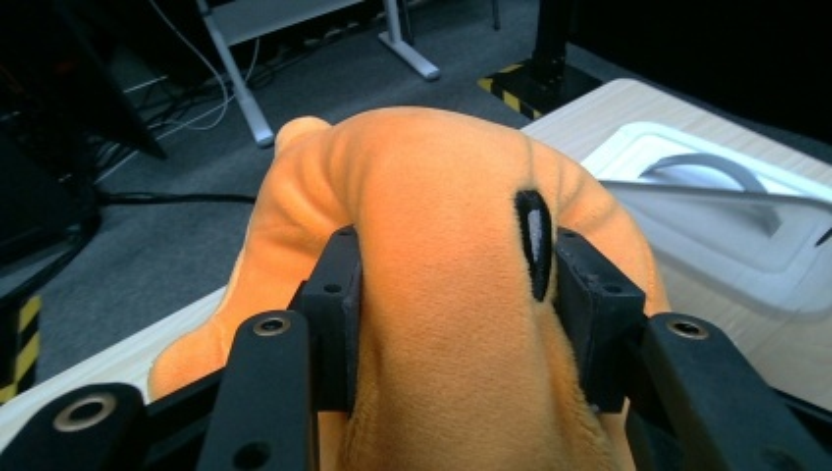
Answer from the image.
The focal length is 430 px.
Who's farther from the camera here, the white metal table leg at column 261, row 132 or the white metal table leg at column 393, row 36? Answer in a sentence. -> When the white metal table leg at column 261, row 132 and the white metal table leg at column 393, row 36 are compared by camera distance, the farther is the white metal table leg at column 393, row 36.
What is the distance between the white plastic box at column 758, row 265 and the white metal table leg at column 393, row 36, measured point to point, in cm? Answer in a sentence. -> Taking depth into account, the white plastic box at column 758, row 265 and the white metal table leg at column 393, row 36 are 191.6 centimeters apart.
